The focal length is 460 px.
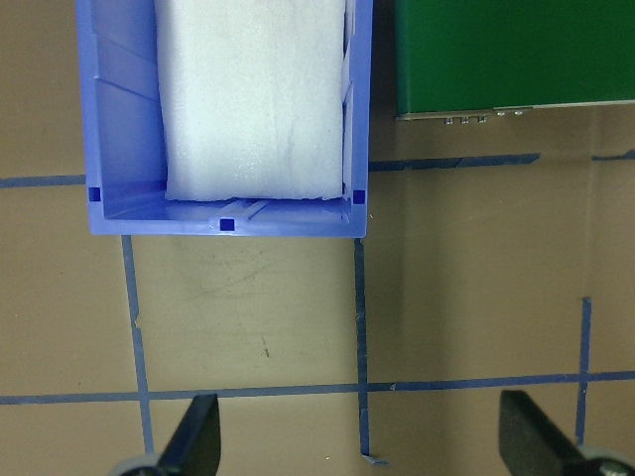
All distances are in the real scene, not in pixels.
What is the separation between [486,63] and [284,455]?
0.45m

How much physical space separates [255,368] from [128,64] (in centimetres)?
31.9

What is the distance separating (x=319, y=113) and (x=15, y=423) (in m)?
0.47

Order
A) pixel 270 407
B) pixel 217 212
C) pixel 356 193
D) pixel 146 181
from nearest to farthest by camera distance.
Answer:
pixel 356 193, pixel 217 212, pixel 146 181, pixel 270 407

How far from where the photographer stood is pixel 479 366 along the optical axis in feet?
1.63

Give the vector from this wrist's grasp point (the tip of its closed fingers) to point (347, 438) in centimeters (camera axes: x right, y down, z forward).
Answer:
(1.8, 16.4, 35.1)

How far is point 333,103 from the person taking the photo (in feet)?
1.37

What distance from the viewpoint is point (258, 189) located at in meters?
0.43

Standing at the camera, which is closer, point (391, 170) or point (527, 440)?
point (527, 440)

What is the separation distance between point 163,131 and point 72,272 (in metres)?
0.18

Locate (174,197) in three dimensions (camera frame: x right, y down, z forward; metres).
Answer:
(-0.137, -0.039, 0.430)

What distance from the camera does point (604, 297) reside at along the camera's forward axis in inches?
19.08

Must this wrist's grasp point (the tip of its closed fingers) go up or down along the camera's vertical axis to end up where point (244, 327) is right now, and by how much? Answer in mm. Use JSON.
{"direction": "down", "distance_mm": 36}

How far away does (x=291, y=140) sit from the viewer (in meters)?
0.42

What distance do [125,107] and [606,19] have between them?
15.49 inches

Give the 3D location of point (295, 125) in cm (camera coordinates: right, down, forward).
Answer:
(-2.3, -10.5, 42.2)

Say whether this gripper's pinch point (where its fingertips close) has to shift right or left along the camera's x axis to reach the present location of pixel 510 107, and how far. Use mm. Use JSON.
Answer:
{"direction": "right", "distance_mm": 145}

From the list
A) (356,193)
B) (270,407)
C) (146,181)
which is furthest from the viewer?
(270,407)

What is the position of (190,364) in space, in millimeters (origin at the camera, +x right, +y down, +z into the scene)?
(-140, 135, 497)

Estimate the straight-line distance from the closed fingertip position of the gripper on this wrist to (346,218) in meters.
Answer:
0.19

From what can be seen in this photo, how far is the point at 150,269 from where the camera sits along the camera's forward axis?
480 millimetres

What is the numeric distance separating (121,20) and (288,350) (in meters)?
0.34

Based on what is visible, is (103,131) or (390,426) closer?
(103,131)

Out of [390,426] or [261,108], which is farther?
[390,426]

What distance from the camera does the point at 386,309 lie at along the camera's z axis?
1.597 feet

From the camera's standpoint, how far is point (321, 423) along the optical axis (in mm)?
508

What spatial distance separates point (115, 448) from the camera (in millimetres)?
514
